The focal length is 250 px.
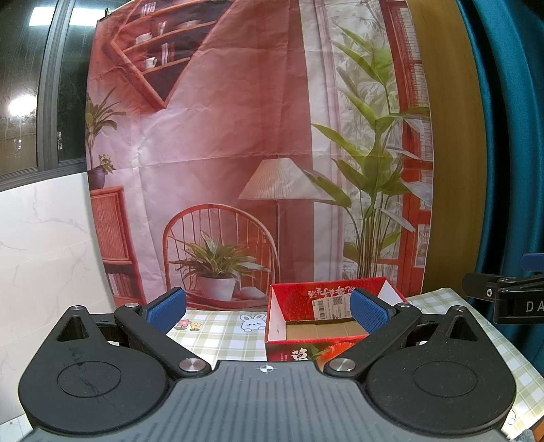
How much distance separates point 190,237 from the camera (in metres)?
0.809

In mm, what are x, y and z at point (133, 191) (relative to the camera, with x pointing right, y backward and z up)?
(-469, -790, 123)

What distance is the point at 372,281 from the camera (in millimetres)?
594

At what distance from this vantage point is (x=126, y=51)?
0.648 meters

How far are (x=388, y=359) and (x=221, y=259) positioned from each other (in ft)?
2.570

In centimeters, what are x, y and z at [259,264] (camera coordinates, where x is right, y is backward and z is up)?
(-2.3, -80.0, -12.0)

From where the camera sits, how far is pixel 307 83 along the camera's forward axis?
0.632 metres

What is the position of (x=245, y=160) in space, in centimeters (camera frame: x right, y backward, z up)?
(-6.3, -71.8, 19.1)

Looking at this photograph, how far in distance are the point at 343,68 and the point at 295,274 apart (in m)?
0.652

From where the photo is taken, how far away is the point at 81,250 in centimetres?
91.1

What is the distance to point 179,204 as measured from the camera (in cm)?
78.2

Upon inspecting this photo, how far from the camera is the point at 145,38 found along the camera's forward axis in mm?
629

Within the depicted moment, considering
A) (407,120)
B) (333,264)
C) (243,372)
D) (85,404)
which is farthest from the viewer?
(333,264)

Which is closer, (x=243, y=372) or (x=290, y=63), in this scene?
(x=243, y=372)

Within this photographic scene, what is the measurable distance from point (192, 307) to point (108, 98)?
84.9 cm

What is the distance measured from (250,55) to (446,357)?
802 millimetres

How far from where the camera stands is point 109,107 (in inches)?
28.18

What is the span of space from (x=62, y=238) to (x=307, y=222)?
102.0 cm

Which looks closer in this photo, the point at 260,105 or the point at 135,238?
the point at 260,105

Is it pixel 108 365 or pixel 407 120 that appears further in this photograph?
pixel 407 120

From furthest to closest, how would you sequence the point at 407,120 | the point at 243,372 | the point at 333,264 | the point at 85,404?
the point at 333,264, the point at 407,120, the point at 243,372, the point at 85,404

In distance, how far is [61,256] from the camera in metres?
0.826

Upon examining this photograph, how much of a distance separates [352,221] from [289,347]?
445 millimetres
